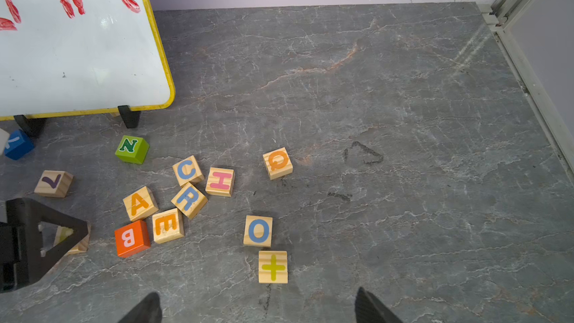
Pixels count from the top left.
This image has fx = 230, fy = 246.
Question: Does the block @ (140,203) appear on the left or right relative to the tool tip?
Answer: left

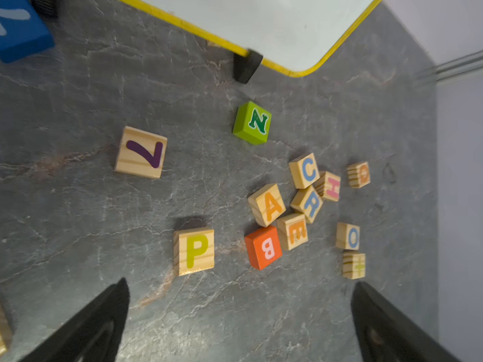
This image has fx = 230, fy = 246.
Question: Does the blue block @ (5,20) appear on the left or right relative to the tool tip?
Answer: left

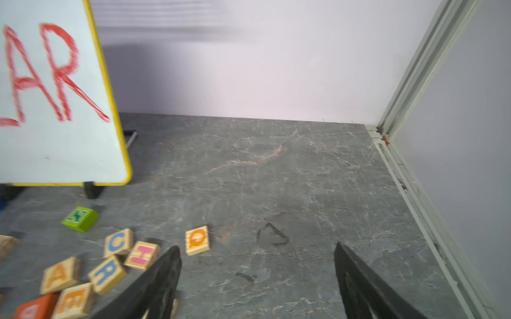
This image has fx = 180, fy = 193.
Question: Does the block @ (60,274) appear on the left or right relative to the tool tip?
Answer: left

